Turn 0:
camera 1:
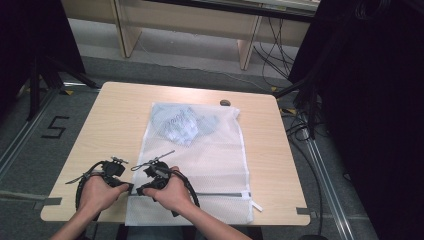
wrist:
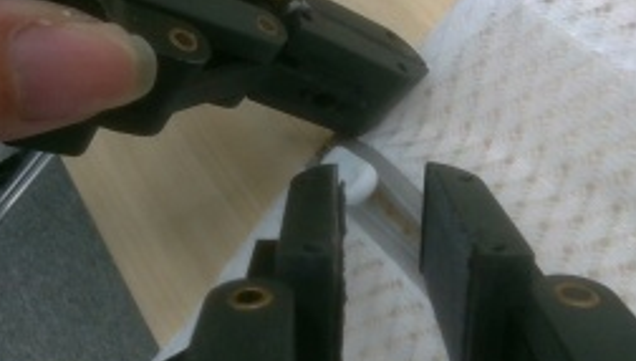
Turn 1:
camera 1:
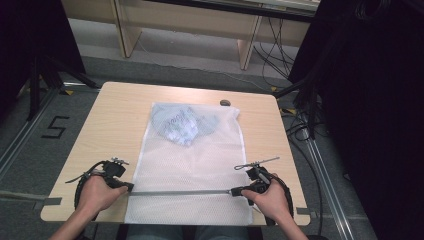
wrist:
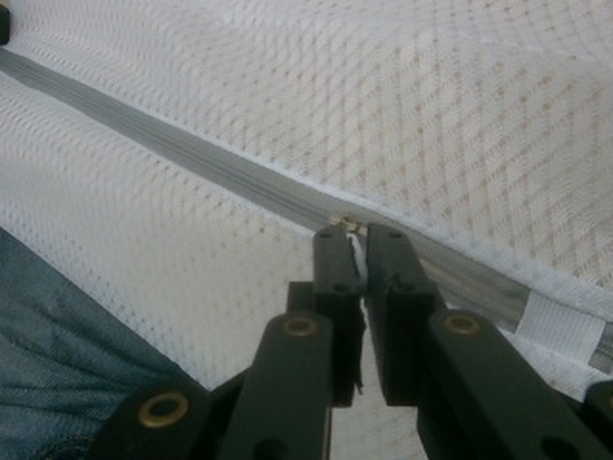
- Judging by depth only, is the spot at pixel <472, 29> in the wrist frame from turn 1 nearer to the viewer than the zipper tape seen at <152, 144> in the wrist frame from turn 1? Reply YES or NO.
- YES
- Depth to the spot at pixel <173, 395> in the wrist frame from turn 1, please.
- Measured from the camera, the spot at pixel <173, 395> in the wrist frame from turn 1 is 58 mm away.
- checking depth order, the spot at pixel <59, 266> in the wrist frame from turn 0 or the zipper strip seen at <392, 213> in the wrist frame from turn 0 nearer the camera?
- Of the zipper strip seen at <392, 213> in the wrist frame from turn 0 and the spot at pixel <59, 266> in the wrist frame from turn 0, the one nearer the lens is the zipper strip seen at <392, 213> in the wrist frame from turn 0.
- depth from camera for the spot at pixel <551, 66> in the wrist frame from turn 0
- The spot at pixel <551, 66> in the wrist frame from turn 0 sits 127 mm from the camera.
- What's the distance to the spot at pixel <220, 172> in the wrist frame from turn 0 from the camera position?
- The range from the camera to the spot at pixel <220, 172> in the wrist frame from turn 0 is 168 mm.
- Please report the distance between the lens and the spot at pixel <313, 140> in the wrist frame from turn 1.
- The spot at pixel <313, 140> in the wrist frame from turn 1 appears at a camera distance of 185 mm.
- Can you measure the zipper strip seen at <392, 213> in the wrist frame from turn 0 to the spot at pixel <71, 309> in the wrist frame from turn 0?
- The distance from the zipper strip seen at <392, 213> in the wrist frame from turn 0 to the spot at pixel <71, 309> in the wrist frame from turn 0 is 1062 mm.
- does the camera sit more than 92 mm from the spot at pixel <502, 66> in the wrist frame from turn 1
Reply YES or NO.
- YES
